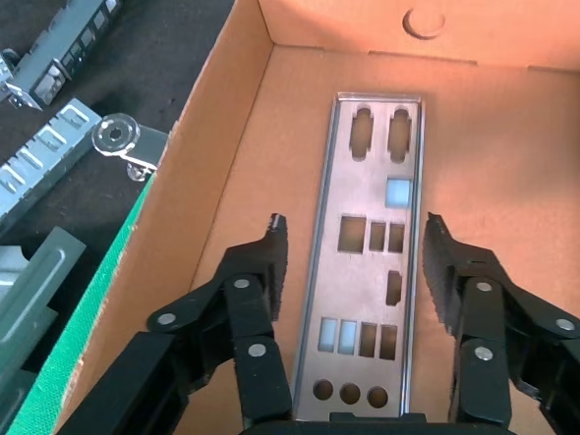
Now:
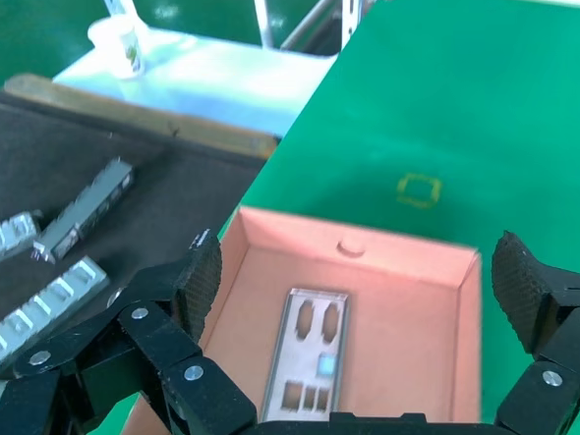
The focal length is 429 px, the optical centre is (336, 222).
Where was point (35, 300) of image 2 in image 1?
[24, 153]
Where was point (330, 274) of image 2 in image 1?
[393, 71]
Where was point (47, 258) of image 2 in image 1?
[31, 104]
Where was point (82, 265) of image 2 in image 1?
[71, 108]
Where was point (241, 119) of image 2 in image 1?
out of view
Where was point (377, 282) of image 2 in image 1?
[462, 76]
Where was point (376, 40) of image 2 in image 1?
out of view
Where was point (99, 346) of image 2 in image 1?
on the gripper
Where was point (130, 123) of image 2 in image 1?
out of view
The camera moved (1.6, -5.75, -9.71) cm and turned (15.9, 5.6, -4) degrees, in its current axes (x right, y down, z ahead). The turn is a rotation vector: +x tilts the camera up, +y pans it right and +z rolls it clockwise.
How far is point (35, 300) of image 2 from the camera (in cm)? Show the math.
Same point in image 1: (24, 153)
Lens distortion: small
Without the rotation = (24, 153) rotated by (-15.9, -5.6, 4) degrees = (-38, 248)
Disparity in x = -38 - 35 = -73 px
Pixels from centre = -38 - 336 = -374 px
Depth = (focal length · move right - pixels from centre · move ahead) / disparity = (429 · 1.6 - (-374) · (-9.71)) / (-73) = (686.4 - 3631.54) / (-73) = -2945.14 / (-73) = 40.3 cm
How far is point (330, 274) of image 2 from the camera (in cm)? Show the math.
Same point in image 1: (393, 71)
Lens distortion: small
Without the rotation = (393, 71) rotated by (-15.9, -5.6, 4) degrees = (354, 199)
Disparity in y = 199 - 274 = -75 px
Pixels from centre = 199 - 222 = -23 px
Depth = (focal length · move down - pixels from centre · move ahead) / disparity = (429 · (-5.75) - (-23) · (-9.71)) / (-75) = (-2466.75 - 223.33) / (-75) = -2690.08 / (-75) = 35.9 cm
